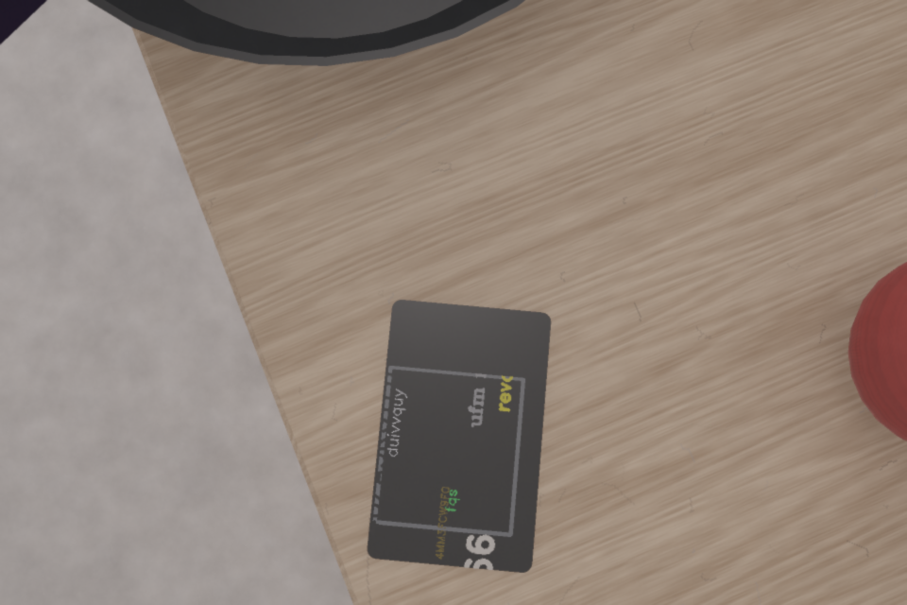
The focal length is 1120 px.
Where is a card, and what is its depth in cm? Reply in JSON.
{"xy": [460, 437], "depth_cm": 37.0}
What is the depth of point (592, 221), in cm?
38.4
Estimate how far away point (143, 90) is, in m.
1.312
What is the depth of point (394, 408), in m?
0.372
